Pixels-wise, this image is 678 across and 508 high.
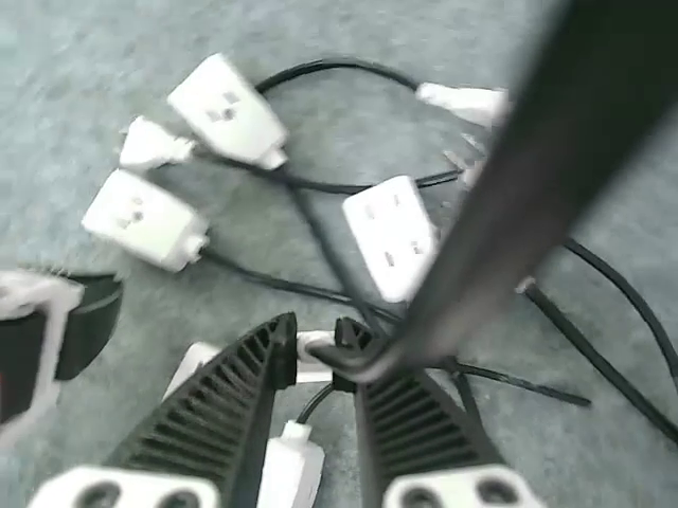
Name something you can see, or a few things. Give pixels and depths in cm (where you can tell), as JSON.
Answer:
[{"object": "black cable", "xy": [602, 261]}, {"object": "plug", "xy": [291, 466], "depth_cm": 18.2}]

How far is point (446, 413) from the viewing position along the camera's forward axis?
0.093 metres

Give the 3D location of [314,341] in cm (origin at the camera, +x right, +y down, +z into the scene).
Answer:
(-0.9, 2.2, 12.1)

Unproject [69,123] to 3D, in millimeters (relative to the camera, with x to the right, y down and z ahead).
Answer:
(-150, -71, 257)

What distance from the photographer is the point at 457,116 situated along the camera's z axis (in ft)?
0.758

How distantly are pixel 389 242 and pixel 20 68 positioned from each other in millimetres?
236

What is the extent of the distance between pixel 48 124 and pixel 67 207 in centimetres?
5.1

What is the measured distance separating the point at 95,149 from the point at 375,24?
0.160m

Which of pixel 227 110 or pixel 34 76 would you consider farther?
pixel 34 76

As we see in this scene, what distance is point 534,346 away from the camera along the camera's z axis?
20.6 cm

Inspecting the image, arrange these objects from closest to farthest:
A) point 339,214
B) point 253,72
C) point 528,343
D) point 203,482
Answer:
point 203,482
point 528,343
point 339,214
point 253,72

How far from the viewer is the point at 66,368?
0.154 metres

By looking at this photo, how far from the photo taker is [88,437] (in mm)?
222

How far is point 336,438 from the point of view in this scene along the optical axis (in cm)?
20.8

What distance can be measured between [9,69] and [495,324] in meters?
0.297

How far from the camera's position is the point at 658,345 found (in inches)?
7.36

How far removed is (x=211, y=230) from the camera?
0.235m

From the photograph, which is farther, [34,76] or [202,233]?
[34,76]
